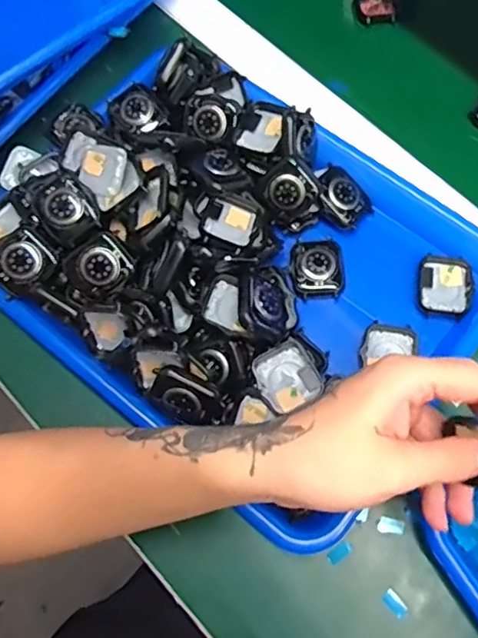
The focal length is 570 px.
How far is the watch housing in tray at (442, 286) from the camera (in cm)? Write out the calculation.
Endpoints: (445, 257), (445, 315)
Real size ≈ 4.2 cm
Apparent size = 315 - 257 = 58 px
Depth = focal length × real size / apparent size = 570 × 4.2 / 58 = 41.3 cm
